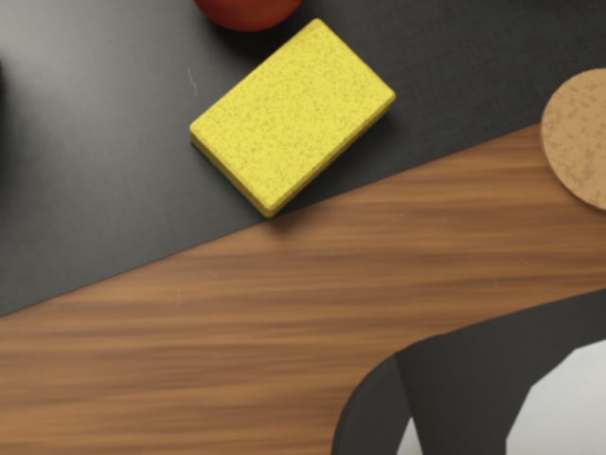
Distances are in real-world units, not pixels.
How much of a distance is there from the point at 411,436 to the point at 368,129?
0.17 meters

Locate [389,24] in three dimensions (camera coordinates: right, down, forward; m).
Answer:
(0.049, -0.115, 0.535)

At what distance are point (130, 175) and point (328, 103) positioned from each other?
0.362 feet

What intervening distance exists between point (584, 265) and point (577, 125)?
0.260 ft

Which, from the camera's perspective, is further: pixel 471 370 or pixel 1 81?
pixel 1 81

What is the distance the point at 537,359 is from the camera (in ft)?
0.98

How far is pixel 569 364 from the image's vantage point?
28.6 centimetres

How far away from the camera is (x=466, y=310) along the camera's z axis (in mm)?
499

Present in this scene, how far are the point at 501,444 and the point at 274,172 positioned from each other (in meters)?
0.22

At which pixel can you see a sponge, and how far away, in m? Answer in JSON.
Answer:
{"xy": [291, 118], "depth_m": 0.488}

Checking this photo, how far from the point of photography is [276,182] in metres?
0.48

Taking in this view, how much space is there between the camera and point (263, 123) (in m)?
0.48

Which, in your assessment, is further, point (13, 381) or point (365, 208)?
point (365, 208)

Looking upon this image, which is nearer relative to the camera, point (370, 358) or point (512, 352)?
point (512, 352)

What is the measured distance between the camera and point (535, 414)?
0.28m

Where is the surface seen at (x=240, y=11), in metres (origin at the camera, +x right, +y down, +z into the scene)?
(-0.032, -0.110, 0.481)

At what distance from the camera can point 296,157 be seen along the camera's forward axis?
483 mm

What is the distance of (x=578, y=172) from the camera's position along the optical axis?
0.52 meters
